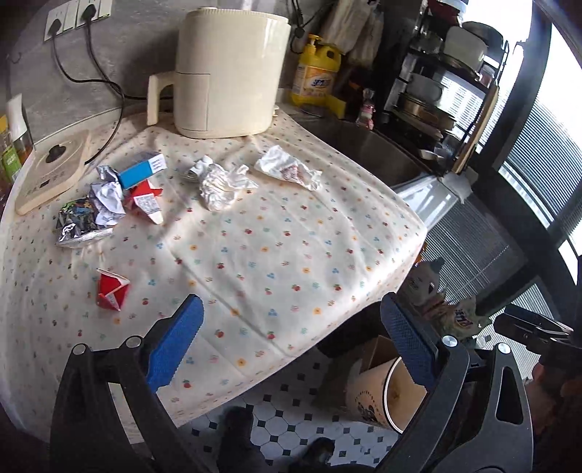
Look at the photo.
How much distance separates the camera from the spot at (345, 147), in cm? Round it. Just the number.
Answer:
68
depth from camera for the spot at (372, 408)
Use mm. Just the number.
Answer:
376
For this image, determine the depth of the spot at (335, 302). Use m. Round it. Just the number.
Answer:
0.22
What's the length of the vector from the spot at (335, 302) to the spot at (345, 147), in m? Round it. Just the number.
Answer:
0.60
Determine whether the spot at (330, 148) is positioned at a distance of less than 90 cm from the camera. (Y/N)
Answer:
Y
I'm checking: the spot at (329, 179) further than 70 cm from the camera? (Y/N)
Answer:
N
